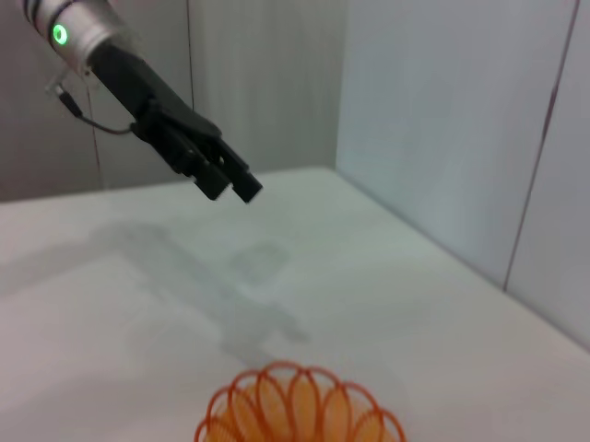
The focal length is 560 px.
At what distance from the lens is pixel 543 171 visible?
58.4 cm

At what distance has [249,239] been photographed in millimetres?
720

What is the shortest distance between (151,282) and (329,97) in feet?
2.389

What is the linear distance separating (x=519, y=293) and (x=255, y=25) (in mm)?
978

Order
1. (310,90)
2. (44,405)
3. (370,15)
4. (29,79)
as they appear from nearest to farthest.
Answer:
(44,405) → (370,15) → (310,90) → (29,79)

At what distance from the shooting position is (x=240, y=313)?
576 mm

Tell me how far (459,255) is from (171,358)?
394 millimetres

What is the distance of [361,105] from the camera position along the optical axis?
34.55 inches

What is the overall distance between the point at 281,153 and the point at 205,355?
0.965m

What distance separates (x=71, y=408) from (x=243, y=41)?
1.148 meters

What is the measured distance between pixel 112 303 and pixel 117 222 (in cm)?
18.8

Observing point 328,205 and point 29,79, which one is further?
point 29,79

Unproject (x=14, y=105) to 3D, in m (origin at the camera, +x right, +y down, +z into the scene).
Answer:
(-0.774, -0.317, 1.520)

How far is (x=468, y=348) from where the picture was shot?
0.553 meters

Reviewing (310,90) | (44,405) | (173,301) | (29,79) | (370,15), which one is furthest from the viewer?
(29,79)

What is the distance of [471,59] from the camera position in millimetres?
648

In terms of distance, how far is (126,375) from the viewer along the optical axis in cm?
48.5

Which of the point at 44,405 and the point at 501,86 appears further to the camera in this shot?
the point at 501,86

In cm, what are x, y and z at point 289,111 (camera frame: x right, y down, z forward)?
(-3.0, -26.9, 135.1)

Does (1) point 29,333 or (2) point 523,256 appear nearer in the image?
(1) point 29,333

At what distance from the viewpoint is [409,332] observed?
568 mm

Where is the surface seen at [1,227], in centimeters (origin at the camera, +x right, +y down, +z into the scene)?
(-37.3, 0.7, 70.2)

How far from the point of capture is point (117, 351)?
511mm
